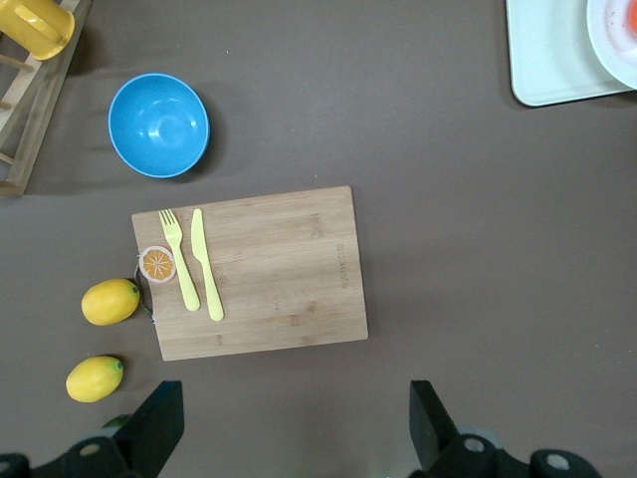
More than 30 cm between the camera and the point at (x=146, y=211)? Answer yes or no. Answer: Yes.
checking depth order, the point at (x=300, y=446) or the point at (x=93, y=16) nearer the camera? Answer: The closer one is the point at (x=93, y=16).
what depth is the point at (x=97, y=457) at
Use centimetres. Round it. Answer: Depth: 10 cm.
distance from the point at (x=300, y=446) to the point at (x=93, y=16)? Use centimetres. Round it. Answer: Around 73 cm.
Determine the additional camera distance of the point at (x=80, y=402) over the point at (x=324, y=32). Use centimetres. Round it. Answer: 10 cm, approximately.
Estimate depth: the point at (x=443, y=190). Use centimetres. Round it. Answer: It's 57 cm away.
